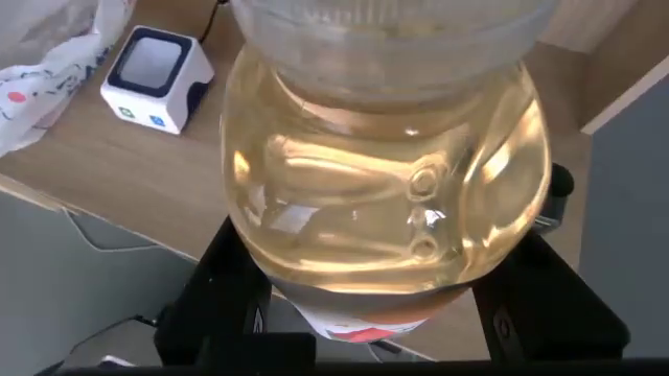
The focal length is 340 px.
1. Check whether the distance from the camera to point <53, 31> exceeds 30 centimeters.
yes
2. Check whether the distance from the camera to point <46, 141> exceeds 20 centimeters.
yes
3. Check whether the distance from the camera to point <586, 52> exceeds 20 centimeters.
yes
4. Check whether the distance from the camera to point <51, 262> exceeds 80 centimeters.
yes
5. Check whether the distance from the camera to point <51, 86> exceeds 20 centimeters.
yes
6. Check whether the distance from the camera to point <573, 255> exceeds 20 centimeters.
yes
